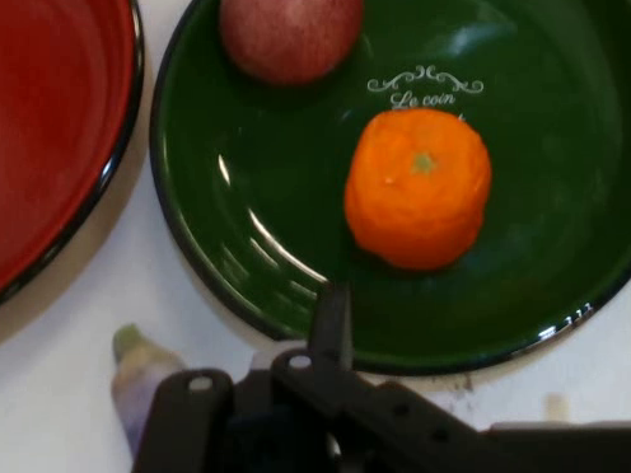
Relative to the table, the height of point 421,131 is 4.8 cm.
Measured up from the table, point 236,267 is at 2.1 cm.
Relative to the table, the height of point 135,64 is 3.5 cm.
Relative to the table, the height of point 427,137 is 4.8 cm.
